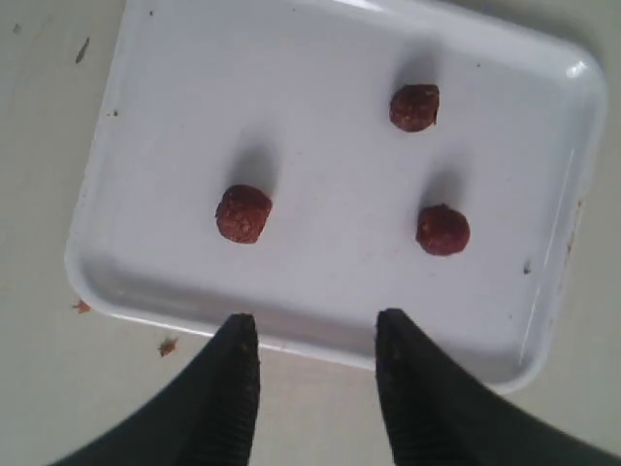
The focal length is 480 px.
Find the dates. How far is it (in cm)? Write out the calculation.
Position in the image: (244, 215)
Opposite edges: (229, 240), (255, 188)
Size in the image = sqrt((255 - 229)**2 + (240 - 188)**2) = 58 px
Real size ~ 2.9 cm
Distance = focal length * real size / size in the image = 480 * 2.9 / 58 = 24.0 cm
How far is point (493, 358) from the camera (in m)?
0.27
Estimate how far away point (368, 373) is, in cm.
26.5
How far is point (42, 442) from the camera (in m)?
0.24
